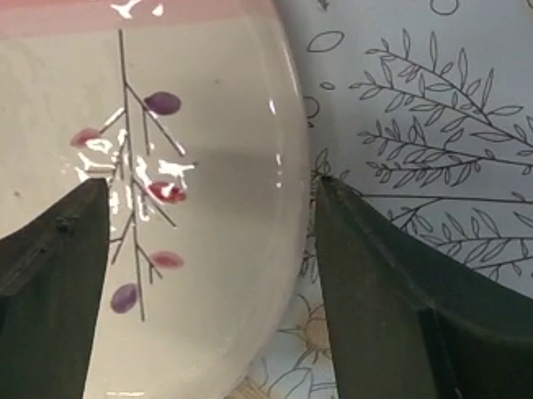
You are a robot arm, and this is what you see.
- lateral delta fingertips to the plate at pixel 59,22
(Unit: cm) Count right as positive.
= -4.9
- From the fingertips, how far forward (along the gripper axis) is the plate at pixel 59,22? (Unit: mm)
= 70
